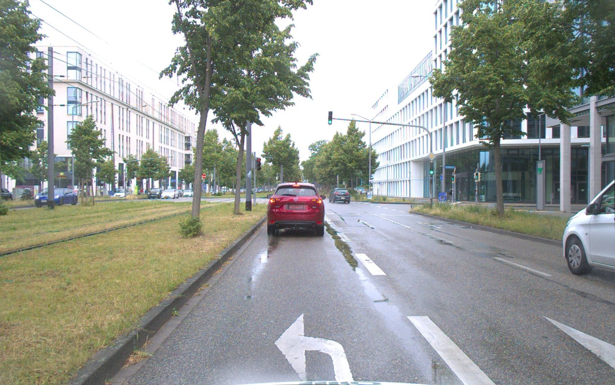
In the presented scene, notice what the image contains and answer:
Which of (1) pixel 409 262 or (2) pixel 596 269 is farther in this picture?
(1) pixel 409 262

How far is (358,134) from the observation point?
259 ft

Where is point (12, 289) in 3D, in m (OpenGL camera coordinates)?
(-4.02, -1.27, -6.93)

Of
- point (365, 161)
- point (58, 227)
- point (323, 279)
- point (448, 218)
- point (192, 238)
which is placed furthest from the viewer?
point (365, 161)

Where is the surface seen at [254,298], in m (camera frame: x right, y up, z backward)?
(-0.80, -1.42, -7.10)

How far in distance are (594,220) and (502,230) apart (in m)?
10.4

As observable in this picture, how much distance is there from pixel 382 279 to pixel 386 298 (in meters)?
1.43

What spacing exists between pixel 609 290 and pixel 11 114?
25368 millimetres

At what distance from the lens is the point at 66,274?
818cm

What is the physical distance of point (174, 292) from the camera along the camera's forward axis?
6.78 meters

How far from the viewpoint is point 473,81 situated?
74.0 ft

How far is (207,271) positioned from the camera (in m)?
8.38

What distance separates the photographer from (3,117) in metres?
24.2

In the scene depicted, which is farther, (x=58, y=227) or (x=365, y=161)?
(x=365, y=161)

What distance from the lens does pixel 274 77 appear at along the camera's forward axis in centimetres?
2294

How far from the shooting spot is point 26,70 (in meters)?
25.9

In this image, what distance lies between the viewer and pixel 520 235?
698 inches

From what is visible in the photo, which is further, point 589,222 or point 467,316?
point 589,222

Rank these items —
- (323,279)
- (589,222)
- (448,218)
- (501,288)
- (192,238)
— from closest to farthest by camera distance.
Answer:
(501,288), (323,279), (589,222), (192,238), (448,218)

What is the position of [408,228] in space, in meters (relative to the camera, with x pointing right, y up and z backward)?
(3.73, -1.45, -20.03)

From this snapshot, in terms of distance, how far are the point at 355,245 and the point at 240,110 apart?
10.7 m

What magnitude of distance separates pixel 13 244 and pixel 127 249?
9.78 ft

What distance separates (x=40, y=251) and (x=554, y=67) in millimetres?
15140
